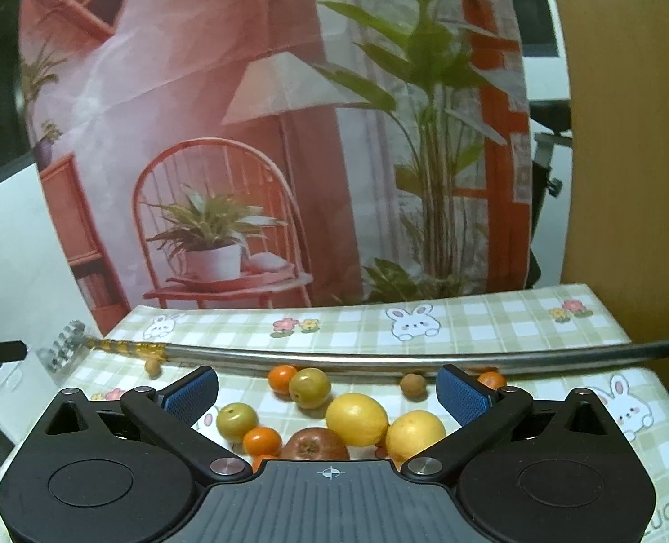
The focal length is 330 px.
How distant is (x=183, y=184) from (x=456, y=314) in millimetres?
615

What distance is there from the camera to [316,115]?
60.3cm

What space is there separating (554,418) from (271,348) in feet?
1.519

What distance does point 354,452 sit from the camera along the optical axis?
12.30 inches

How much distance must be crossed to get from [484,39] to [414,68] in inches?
6.56

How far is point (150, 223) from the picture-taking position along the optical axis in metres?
0.725

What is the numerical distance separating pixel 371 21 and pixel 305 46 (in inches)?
5.40

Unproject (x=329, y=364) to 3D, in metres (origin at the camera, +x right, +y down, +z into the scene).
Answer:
(-0.006, 0.116, 0.409)

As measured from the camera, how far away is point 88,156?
63.9 cm

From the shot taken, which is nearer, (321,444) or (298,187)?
(321,444)

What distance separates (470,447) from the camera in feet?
0.197

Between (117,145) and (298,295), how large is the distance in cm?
58.1

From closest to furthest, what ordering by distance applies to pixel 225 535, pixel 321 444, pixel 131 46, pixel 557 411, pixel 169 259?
1. pixel 225 535
2. pixel 557 411
3. pixel 321 444
4. pixel 131 46
5. pixel 169 259

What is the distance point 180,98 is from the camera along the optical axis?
1.925 feet

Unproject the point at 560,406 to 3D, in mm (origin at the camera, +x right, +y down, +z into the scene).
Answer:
(62, 36, 71)

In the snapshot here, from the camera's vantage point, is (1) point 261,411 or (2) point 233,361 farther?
(2) point 233,361

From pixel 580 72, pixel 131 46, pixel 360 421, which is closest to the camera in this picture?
pixel 360 421

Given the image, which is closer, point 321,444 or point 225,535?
point 225,535

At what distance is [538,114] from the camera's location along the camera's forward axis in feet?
2.344

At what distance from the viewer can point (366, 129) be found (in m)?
0.611

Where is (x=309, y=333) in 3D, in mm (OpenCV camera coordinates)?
(-39, 97, 516)

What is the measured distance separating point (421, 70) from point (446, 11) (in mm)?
147

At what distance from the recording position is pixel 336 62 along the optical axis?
551 mm
